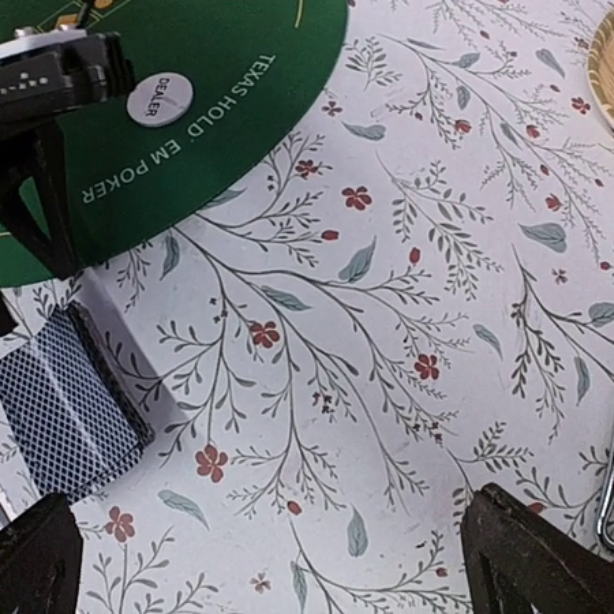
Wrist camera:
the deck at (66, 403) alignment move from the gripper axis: Left: 10.0 centimetres, then down: 5.6 centimetres.
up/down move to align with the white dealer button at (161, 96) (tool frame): Up: 7.7 centimetres.
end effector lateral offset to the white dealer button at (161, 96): Left: 7.2 centimetres.
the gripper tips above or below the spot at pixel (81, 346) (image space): Below.
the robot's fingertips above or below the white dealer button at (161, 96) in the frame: Below.
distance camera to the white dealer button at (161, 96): 29.8 centimetres.
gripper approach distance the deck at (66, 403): 10.4 centimetres.
